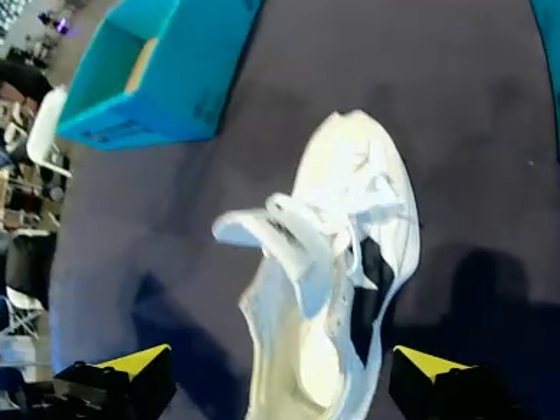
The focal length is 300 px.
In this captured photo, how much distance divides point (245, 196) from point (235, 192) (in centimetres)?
1.7

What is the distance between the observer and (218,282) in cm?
35.2

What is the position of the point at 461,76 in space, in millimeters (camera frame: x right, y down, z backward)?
(186, -144, -252)

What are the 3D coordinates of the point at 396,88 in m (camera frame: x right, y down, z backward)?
(0.122, -0.132, -0.287)

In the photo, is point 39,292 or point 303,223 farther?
point 39,292

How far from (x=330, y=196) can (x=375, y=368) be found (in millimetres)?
155

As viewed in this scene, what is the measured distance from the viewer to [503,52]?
23.0 cm

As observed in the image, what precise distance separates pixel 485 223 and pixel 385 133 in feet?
0.390

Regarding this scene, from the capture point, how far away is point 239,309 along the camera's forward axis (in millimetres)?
328

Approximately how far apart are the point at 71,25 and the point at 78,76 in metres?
7.069

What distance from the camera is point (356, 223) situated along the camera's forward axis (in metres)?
0.199

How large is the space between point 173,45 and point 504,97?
37.0 centimetres

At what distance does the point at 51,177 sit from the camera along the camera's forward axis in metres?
2.450

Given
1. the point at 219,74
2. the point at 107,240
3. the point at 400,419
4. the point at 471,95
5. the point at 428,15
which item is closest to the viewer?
the point at 400,419

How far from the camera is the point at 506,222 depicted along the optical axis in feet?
0.689

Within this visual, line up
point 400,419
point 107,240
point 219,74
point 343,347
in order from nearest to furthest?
point 343,347
point 400,419
point 219,74
point 107,240

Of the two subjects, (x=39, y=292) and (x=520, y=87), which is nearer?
(x=520, y=87)

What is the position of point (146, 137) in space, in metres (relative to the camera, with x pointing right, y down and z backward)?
(-0.215, -0.121, -0.447)

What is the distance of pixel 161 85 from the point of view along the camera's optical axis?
12.38 inches

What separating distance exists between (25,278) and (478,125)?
1711mm

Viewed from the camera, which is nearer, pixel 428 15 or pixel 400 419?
pixel 400 419

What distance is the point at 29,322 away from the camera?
8.772 feet

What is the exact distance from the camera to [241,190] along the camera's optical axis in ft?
1.188
